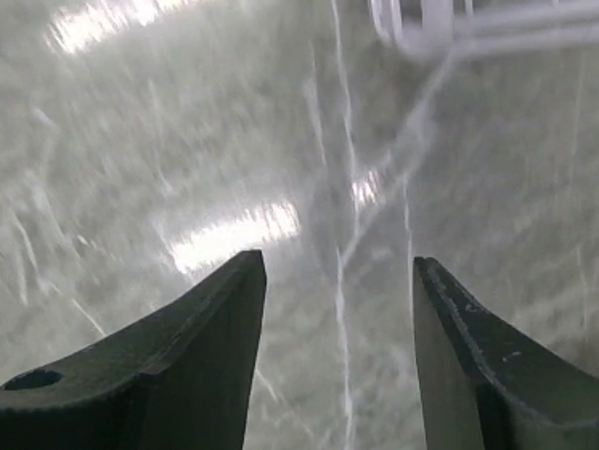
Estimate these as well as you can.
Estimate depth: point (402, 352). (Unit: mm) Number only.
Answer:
277
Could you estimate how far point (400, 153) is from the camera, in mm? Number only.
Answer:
245
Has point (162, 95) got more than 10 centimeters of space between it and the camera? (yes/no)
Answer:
yes
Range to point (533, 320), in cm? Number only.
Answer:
26.9
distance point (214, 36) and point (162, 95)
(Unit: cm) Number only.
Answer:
3.0
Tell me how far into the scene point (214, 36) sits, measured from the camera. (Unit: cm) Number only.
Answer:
23.3
